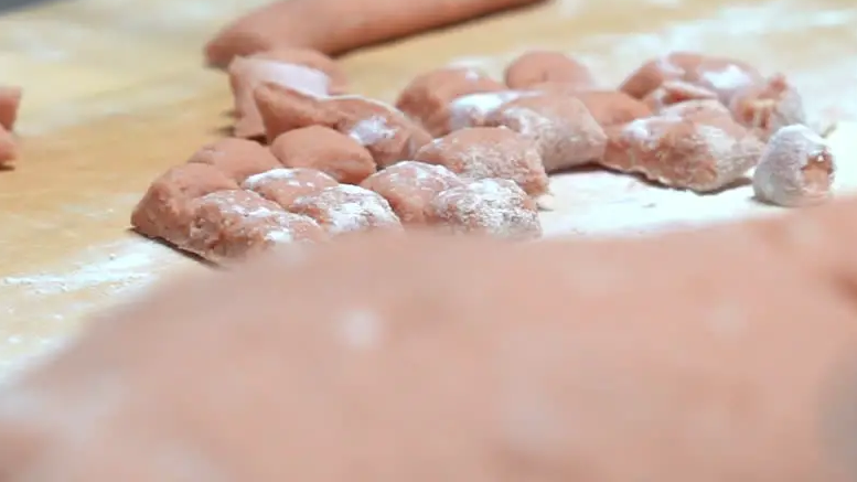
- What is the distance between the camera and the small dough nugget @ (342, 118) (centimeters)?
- Roughly 56.8 centimeters from the viewpoint.
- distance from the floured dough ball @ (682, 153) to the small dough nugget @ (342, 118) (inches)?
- Roughly 2.7 inches.
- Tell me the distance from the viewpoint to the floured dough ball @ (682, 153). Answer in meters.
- Close to 0.546 meters.
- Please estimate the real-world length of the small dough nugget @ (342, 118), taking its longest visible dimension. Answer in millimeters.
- Looks like 36 millimeters.
